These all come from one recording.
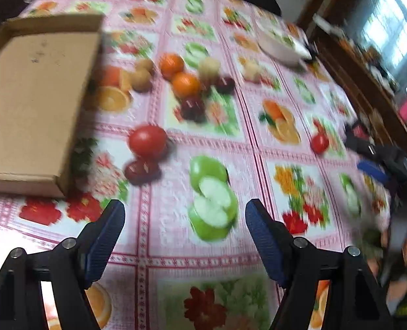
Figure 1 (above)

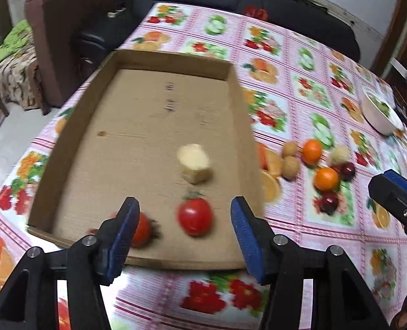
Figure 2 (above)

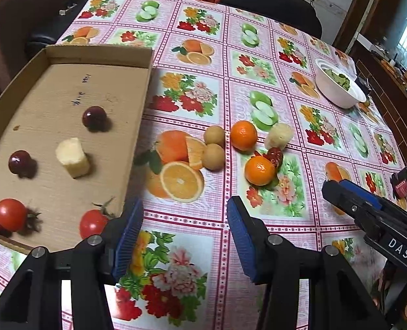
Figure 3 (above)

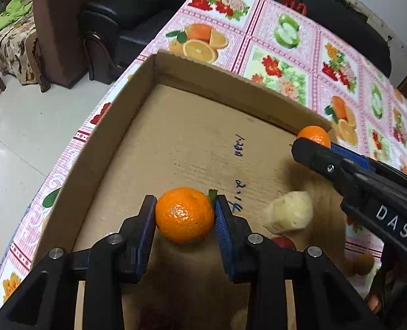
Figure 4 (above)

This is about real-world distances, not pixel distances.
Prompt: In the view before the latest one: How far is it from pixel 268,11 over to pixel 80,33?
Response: Roughly 1.342m

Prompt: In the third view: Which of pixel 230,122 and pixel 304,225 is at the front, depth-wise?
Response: Pixel 304,225

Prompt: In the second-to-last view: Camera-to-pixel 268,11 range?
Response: Roughly 1.079m

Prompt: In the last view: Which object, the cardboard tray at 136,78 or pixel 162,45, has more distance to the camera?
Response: Pixel 162,45

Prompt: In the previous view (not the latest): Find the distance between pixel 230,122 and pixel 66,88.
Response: Roughly 0.247m

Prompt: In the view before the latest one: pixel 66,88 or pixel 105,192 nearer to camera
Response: Pixel 105,192

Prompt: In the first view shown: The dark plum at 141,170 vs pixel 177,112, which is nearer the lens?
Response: The dark plum at 141,170

